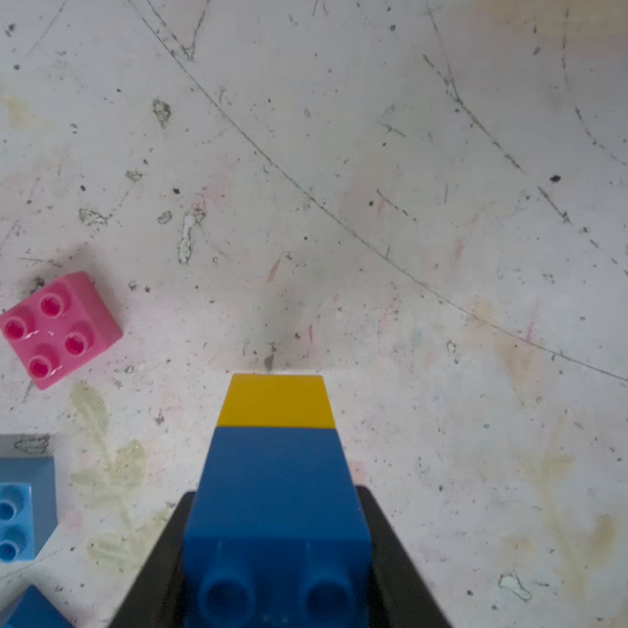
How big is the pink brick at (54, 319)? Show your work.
Actual size: about 3.1 cm
Opposite edges: (37, 292), (83, 364)
Size in the image = sqrt((83 - 37)^2 + (364 - 292)^2) = 85 px
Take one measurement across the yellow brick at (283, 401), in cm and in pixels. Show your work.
Actual size: about 3.1 cm
Opposite edges: (225, 400), (328, 402)
Size in the image = sqrt((328 - 225)^2 + (402 - 400)^2) = 103 px
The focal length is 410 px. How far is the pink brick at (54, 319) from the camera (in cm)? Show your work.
Depth = focal length * actual size / size in the image = 410 * 3.1 / 85 = 15.0 cm
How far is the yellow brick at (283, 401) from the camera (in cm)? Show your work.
Depth = focal length * actual size / size in the image = 410 * 3.1 / 103 = 12.3 cm
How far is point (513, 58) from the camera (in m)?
0.173
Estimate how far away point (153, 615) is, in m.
0.062
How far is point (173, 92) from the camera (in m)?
0.170
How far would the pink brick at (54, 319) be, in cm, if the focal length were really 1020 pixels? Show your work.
Depth = focal length * actual size / size in the image = 1020 * 3.1 / 85 = 37.2 cm
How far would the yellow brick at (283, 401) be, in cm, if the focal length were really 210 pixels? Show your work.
Depth = focal length * actual size / size in the image = 210 * 3.1 / 103 = 6.3 cm
